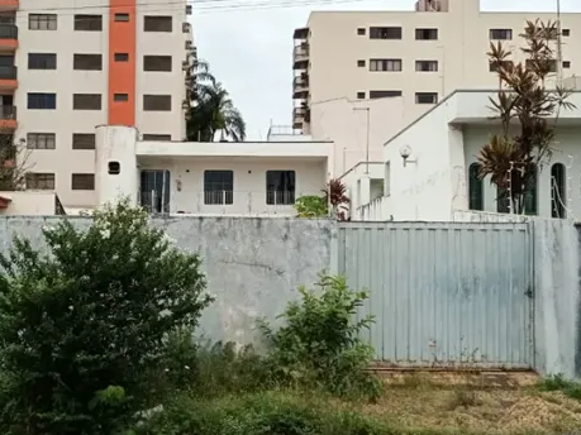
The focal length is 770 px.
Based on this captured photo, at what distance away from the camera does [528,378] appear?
1020 cm

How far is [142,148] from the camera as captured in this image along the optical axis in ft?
125

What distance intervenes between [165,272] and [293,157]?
31.8m

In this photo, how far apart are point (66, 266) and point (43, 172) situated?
45.5 m

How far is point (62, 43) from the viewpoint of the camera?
171 ft

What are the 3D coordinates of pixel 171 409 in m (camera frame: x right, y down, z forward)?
(-1.23, 1.98, 7.90)

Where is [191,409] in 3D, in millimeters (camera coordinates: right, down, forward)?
(-1035, 2004, 7997)

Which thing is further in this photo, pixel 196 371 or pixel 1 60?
pixel 1 60

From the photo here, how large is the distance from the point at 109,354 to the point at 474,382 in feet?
16.1

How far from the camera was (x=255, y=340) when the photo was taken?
33.3ft

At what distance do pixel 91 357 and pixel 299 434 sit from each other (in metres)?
2.21

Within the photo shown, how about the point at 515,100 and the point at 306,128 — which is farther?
the point at 306,128

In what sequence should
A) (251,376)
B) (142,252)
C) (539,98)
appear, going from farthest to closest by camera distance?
(539,98) → (251,376) → (142,252)

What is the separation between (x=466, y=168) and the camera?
745 inches

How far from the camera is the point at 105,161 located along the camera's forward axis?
37339mm

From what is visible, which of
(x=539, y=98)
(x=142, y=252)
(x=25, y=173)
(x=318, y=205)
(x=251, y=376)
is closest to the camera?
(x=142, y=252)

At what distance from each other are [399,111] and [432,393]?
3301 centimetres

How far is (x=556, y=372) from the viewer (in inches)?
401

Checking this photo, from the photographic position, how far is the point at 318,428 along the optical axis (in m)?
7.82

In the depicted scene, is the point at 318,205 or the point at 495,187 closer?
the point at 495,187

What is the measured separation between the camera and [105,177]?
3727 centimetres

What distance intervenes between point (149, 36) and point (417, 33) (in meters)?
21.3

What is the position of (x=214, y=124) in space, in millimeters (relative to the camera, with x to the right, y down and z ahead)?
(-4975, -6053, 50165)
